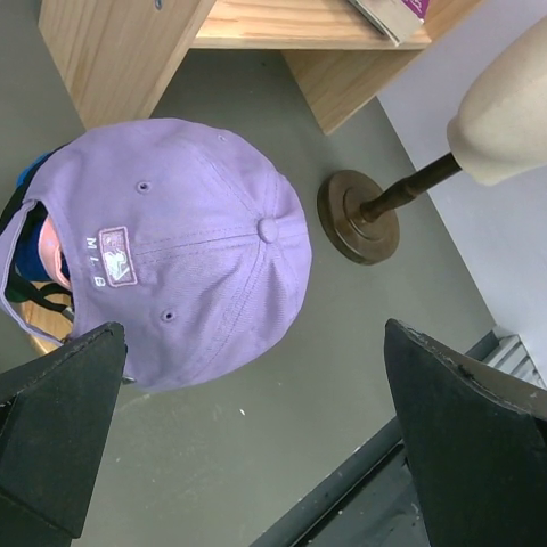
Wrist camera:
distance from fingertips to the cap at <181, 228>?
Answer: ~10.1 cm.
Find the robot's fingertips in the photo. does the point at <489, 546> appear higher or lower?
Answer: Lower.
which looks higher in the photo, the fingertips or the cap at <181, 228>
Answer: The cap at <181, 228>.
